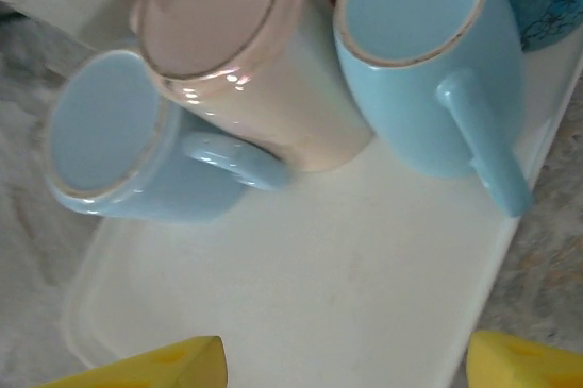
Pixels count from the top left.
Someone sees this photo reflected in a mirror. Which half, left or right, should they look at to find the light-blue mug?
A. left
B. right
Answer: A
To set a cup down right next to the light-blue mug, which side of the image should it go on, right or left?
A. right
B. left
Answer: A
